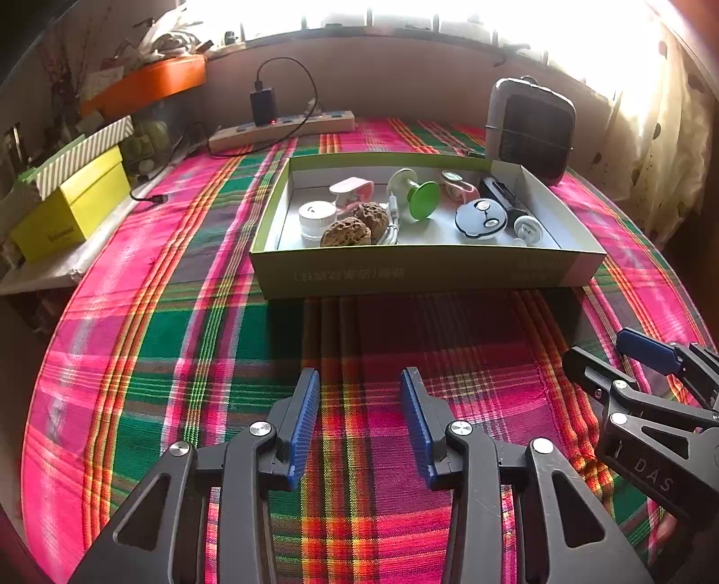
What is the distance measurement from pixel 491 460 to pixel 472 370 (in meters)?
0.074

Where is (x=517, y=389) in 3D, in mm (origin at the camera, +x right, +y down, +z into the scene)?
(82, 43, 121)

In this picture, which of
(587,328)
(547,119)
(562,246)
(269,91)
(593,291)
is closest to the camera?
(587,328)

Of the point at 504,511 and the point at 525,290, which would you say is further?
the point at 525,290

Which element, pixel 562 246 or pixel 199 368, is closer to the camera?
pixel 199 368

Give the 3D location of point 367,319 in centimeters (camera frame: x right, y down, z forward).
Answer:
(0.5, 0.8, 15.2)

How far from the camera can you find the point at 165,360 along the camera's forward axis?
0.436 ft

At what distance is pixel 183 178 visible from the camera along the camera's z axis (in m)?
0.310

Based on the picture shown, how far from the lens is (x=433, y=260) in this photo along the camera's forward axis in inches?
5.51

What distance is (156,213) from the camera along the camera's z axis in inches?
9.67

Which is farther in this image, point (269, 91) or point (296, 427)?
point (269, 91)

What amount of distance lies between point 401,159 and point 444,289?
147mm

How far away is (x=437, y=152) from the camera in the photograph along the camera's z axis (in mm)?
330

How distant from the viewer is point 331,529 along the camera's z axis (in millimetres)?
84

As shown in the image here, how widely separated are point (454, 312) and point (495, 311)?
2.8cm

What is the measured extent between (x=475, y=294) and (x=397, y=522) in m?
0.134

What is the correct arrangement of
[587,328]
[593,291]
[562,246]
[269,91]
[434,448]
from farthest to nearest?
1. [269,91]
2. [562,246]
3. [593,291]
4. [587,328]
5. [434,448]

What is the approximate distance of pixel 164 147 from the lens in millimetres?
375

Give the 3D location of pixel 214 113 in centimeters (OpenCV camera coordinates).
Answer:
(-32.7, -43.5, 45.2)

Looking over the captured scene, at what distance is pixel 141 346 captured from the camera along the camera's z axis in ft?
0.453

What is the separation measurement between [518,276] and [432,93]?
1.735 feet

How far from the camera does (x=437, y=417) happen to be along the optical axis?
81mm

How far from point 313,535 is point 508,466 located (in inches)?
3.14
